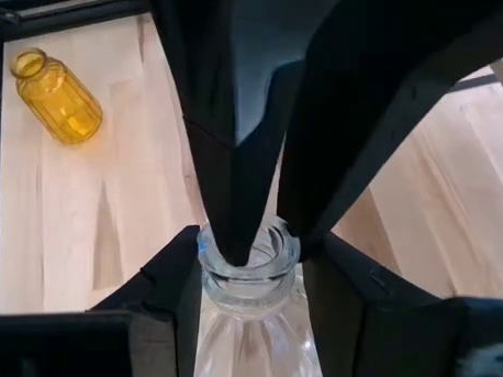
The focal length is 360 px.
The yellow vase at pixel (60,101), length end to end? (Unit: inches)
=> 4.3 in
